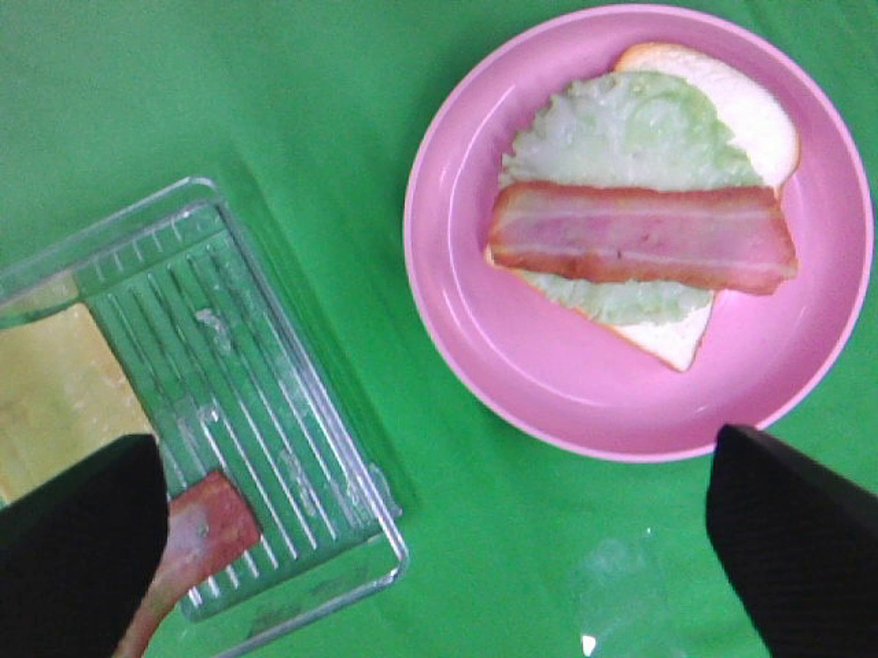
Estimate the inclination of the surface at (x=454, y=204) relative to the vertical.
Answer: 63 deg
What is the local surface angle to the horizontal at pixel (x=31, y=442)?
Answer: 76 deg
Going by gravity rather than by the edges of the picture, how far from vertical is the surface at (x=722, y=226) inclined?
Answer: 88 deg
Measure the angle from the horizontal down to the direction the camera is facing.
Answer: 86 deg
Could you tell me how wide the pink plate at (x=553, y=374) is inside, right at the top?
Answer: 20 cm
